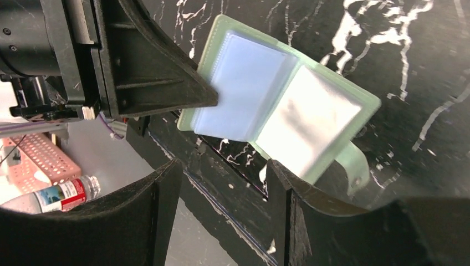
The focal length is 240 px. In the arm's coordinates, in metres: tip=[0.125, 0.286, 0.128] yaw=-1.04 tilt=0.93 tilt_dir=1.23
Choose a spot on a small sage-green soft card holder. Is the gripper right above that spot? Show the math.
Small sage-green soft card holder: at (292, 109)
Where the gripper would land: (294, 137)
Gap right in the picture ≈ -0.002 m
Gap up in the picture ≈ 0.026 m
Picture right, in the arm's axes = (cos(yaw), sin(yaw)) = (cos(-1.04), sin(-1.04)) = (0.506, -0.862)
Picture up, in the arm's axes = (-sin(yaw), cos(yaw)) = (0.862, 0.506)
Move = gap right * picture right + gap up * picture up = -0.002 * (0.506, -0.862) + 0.026 * (0.862, 0.506) = (0.021, 0.015) m
Goal = tip + move = (0.125, 0.286) + (0.021, 0.015) = (0.146, 0.301) m
Length of the move = sqrt(0.021^2 + 0.015^2) = 0.026 m
Lined up (within 0.02 m)? 0.026 >= 0.02, so no
